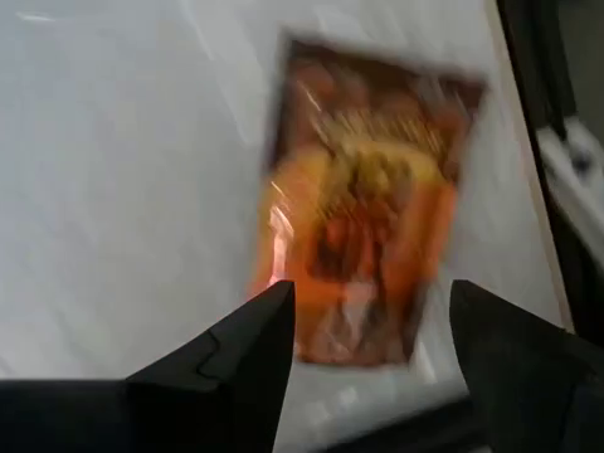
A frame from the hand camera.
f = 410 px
Please report the distance between the lens and pixel (179,162). Answer in mm. Return JSON.
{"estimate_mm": 165}
Estimate how far from the lens pixel (490,191) is. Answer in mm. Return JSON.
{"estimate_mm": 168}
Range to pixel (380,383)? Answer in mm. Return JSON.
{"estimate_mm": 196}
What distance is pixel (438,100) from the camera at? Answer in mm. Return JSON.
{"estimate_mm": 153}
Distance of pixel (490,191) relative to pixel (310,248)? Answer in mm. Return JSON.
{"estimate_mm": 81}
What's the range from the camera to pixel (310,248)? Answer in mm. Return JSON.
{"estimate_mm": 160}
Depth reading at pixel (444,20)? Answer in mm. Return JSON.
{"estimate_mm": 150}
